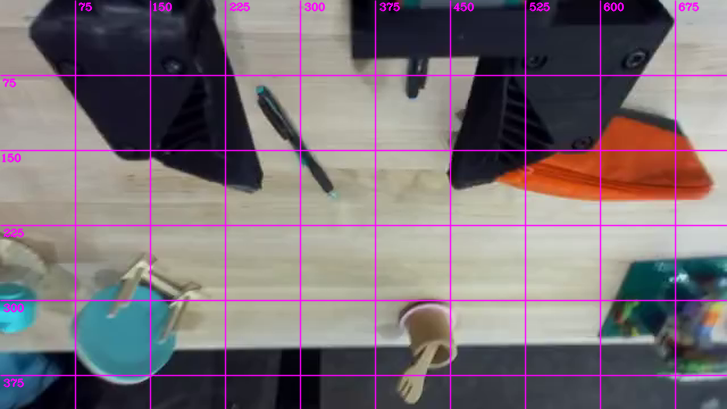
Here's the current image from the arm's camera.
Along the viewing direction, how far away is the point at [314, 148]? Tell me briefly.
The depth of the point at [314, 148] is 43.3 centimetres.
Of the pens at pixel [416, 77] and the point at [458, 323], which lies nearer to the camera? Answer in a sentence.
The pens at pixel [416, 77] and the point at [458, 323] differ in depth, and the closer of them is the pens at pixel [416, 77].
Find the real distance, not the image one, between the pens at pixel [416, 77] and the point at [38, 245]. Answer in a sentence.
Going straight from the pens at pixel [416, 77] to the point at [38, 245] covers 47.9 centimetres.
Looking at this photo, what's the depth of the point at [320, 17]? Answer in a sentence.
In this image, the depth of the point at [320, 17] is roughly 36.1 centimetres.
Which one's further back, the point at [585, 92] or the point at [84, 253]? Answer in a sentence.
Out of the point at [585, 92] and the point at [84, 253], the one further from the camera is the point at [84, 253].
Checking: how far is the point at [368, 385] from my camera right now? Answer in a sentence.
The z-distance from the camera to the point at [368, 385] is 211.6 centimetres.
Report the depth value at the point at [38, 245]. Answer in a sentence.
The estimated depth of the point at [38, 245] from the camera is 49.5 centimetres.
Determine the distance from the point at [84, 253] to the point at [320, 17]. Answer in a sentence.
The estimated distance from the point at [320, 17] to the point at [84, 253] is 40.0 centimetres.
